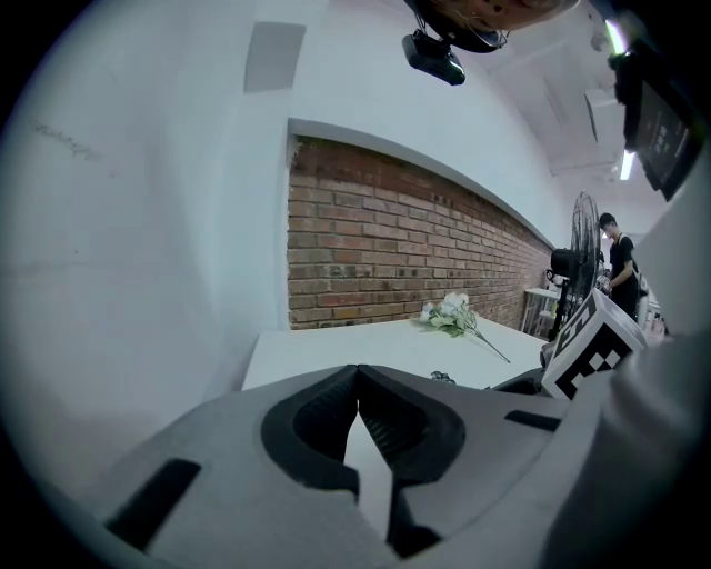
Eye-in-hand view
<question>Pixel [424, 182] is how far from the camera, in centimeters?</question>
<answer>76.6</answer>
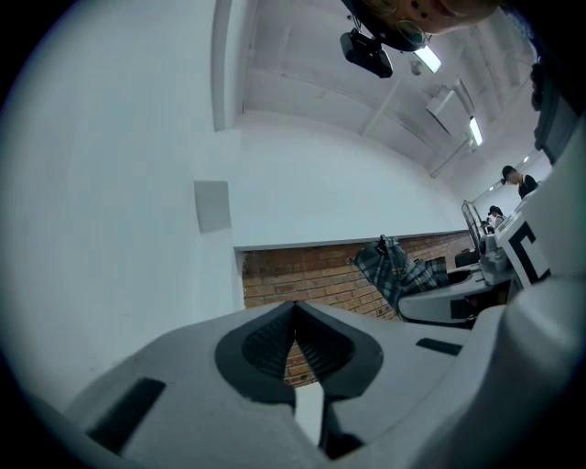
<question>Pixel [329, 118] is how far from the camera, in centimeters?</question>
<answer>156.4</answer>
